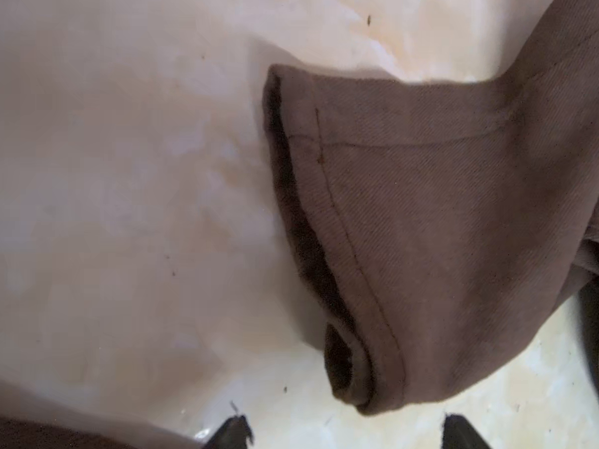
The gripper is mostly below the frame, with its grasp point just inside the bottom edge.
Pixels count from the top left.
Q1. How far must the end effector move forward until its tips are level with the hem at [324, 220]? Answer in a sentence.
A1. The forward offset of the hem at [324, 220] from the gripper's fingertips along the tool axis is 51 mm.

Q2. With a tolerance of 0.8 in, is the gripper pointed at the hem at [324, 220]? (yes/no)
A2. No.

